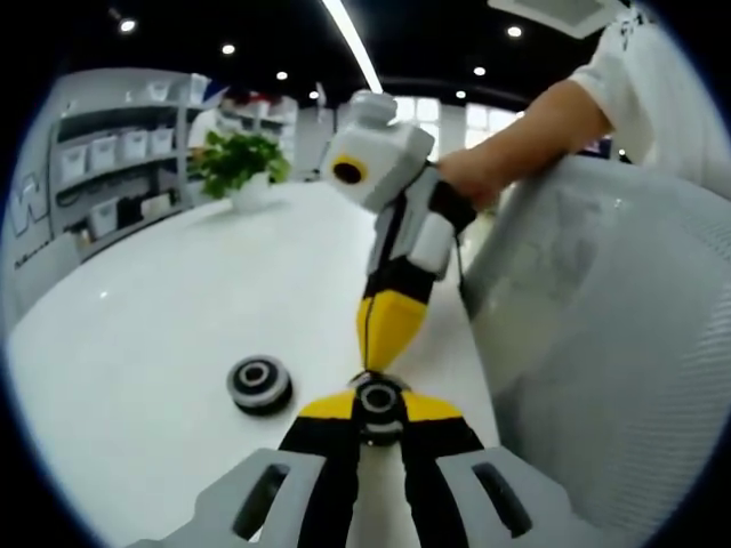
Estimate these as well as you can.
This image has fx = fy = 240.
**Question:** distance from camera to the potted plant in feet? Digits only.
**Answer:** 2.1

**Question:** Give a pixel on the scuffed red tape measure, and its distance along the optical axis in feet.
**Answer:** not visible

